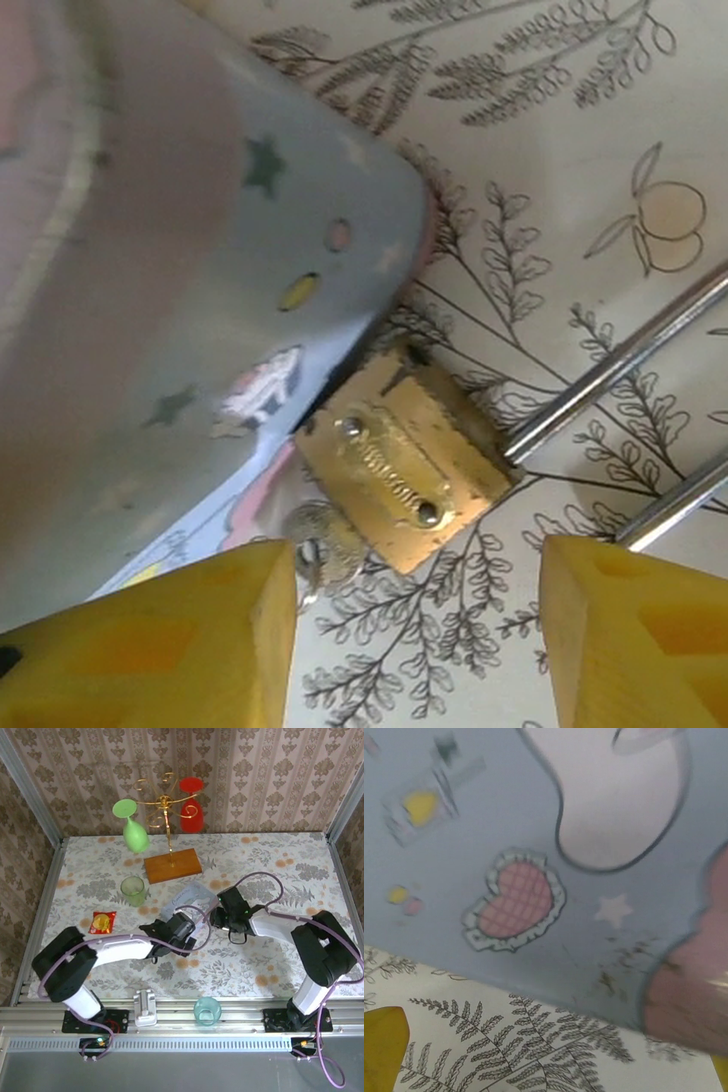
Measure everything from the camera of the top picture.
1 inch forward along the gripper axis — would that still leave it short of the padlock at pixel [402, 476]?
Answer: no
